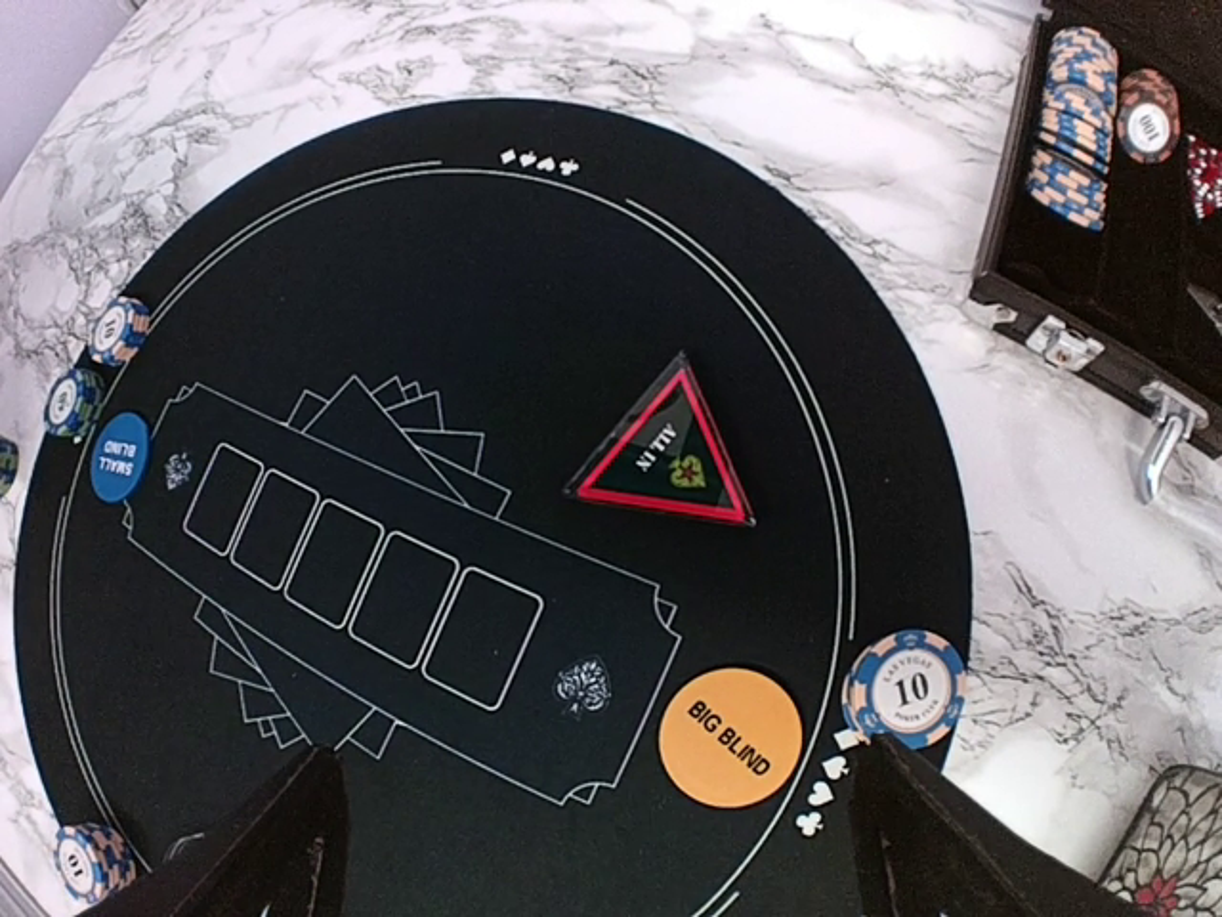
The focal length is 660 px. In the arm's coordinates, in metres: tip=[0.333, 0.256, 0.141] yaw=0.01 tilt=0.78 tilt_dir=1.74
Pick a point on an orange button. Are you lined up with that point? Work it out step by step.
Orange button: at (732, 725)
Spot straight below the gripper: (656, 716)
Error right in the picture ~ 0.026 m
Error up in the picture ~ -0.003 m
Picture right, in the arm's axes = (cos(yaw), sin(yaw)) = (cos(0.01), sin(0.01)) = (1.000, 0.010)
Picture up, in the arm's axes = (-sin(yaw), cos(yaw)) = (-0.010, 1.000)
Move = error right * picture right + error up * picture up = 0.026 * (1.000, 0.010) + (-0.003) * (-0.010, 1.000) = (0.026, -0.003) m
Target = tip + move = (0.333, 0.256) + (0.026, -0.003) = (0.359, 0.253) m
Distance to move = sqrt(0.026**2 + (-0.003)**2) = 0.026 m
Lined up (within 0.02 m)? 0.026 >= 0.02, so no
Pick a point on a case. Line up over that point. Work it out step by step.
Case: at (1110, 304)
Spot straight below the gripper: (656, 716)
Error right in the picture ~ 0.192 m
Error up in the picture ~ 0.136 m
Picture right, in the arm's axes = (cos(yaw), sin(yaw)) = (cos(0.01), sin(0.01)) = (1.000, 0.010)
Picture up, in the arm's axes = (-sin(yaw), cos(yaw)) = (-0.010, 1.000)
Move = error right * picture right + error up * picture up = 0.192 * (1.000, 0.010) + 0.136 * (-0.010, 1.000) = (0.191, 0.138) m
Target = tip + move = (0.333, 0.256) + (0.191, 0.138) = (0.524, 0.394) m
Distance to move = sqrt(0.191**2 + 0.138**2) = 0.236 m
Already lined up (within 0.02 m)? 0.236 >= 0.02, so no
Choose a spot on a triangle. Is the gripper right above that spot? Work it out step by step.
Triangle: at (663, 459)
Spot straight below the gripper: (656, 716)
Error right in the picture ~ 0.005 m
Error up in the picture ~ 0.091 m
Picture right, in the arm's axes = (cos(yaw), sin(yaw)) = (cos(0.01), sin(0.01)) = (1.000, 0.010)
Picture up, in the arm's axes = (-sin(yaw), cos(yaw)) = (-0.010, 1.000)
Move = error right * picture right + error up * picture up = 0.005 * (1.000, 0.010) + 0.091 * (-0.010, 1.000) = (0.004, 0.091) m
Target = tip + move = (0.333, 0.256) + (0.004, 0.091) = (0.337, 0.347) m
Distance to move = sqrt(0.004**2 + 0.091**2) = 0.091 m
Lined up (within 0.02 m)? 0.091 >= 0.02, so no
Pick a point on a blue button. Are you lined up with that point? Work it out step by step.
Blue button: at (121, 449)
Spot straight below the gripper: (656, 716)
Error right in the picture ~ -0.272 m
Error up in the picture ~ 0.114 m
Picture right, in the arm's axes = (cos(yaw), sin(yaw)) = (cos(0.01), sin(0.01)) = (1.000, 0.010)
Picture up, in the arm's axes = (-sin(yaw), cos(yaw)) = (-0.010, 1.000)
Move = error right * picture right + error up * picture up = -0.272 * (1.000, 0.010) + 0.114 * (-0.010, 1.000) = (-0.273, 0.111) m
Target = tip + move = (0.333, 0.256) + (-0.273, 0.111) = (0.060, 0.367) m
Distance to move = sqrt((-0.273)**2 + 0.111**2) = 0.295 m
Lined up (within 0.02 m)? 0.295 >= 0.02, so no
